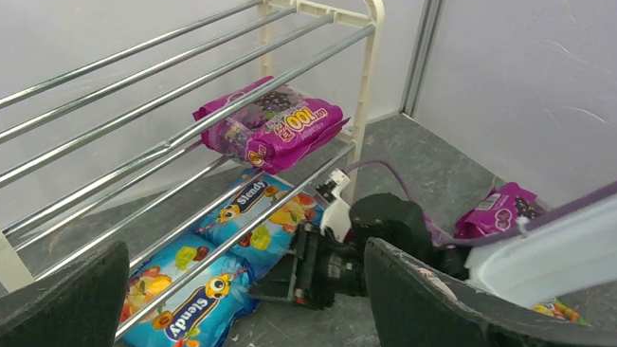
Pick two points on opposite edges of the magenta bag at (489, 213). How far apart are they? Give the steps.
Physical size: about 14.2 cm
Edge pixels: (456, 227), (536, 194)
Size in pixels = sqrt((536 - 456)^2 + (227 - 194)^2) = 87 px
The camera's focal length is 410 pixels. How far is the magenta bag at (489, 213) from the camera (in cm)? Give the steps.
Distance = focal length * physical size / size in pixels = 410 * 14.2 / 87 = 66.9 cm
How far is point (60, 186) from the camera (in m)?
0.74
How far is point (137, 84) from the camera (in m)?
0.69
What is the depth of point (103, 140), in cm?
73.1
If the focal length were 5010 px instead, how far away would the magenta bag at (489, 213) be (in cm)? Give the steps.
Distance = focal length * physical size / size in pixels = 5010 * 14.2 / 87 = 817.7 cm
